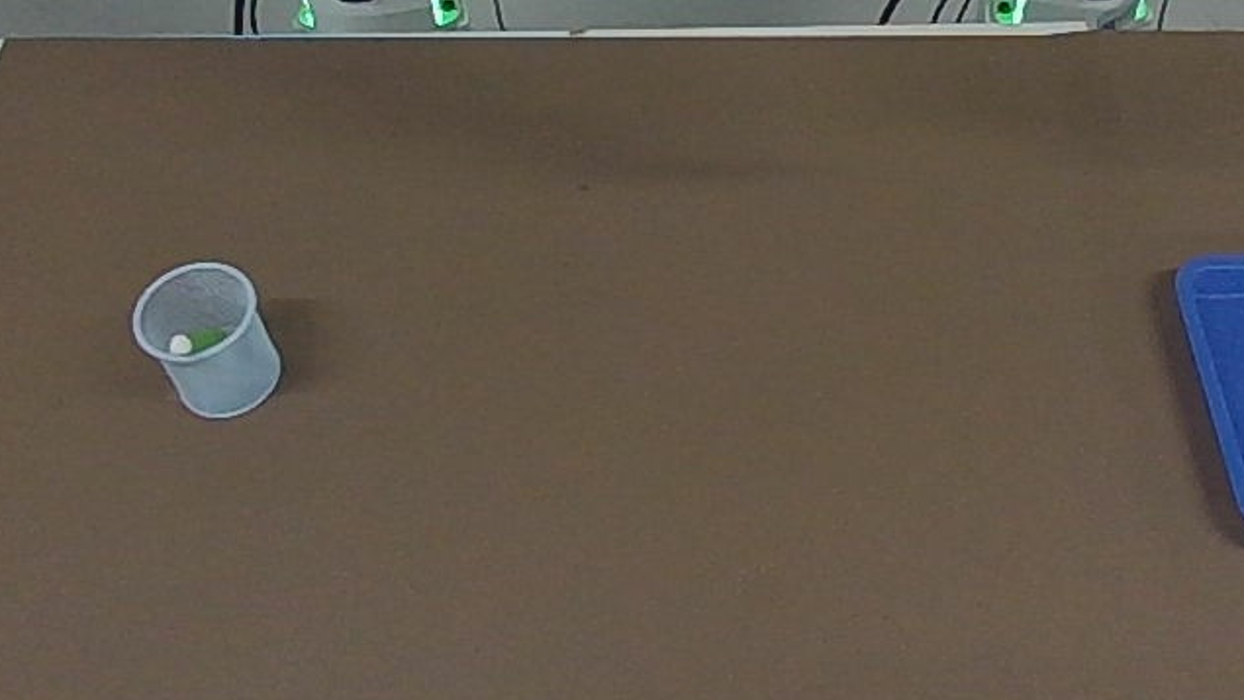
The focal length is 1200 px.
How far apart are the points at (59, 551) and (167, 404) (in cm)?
13.3
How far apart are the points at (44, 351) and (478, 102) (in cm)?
43.8
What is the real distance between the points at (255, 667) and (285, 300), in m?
0.32
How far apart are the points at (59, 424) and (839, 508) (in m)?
0.63
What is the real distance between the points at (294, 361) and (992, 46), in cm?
74.4
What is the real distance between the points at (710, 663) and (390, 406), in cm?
33.8
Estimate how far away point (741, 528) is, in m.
0.93
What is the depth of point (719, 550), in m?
0.92
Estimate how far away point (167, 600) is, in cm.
89.0
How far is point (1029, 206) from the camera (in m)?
1.12
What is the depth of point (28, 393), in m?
0.99
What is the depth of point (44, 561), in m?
0.91
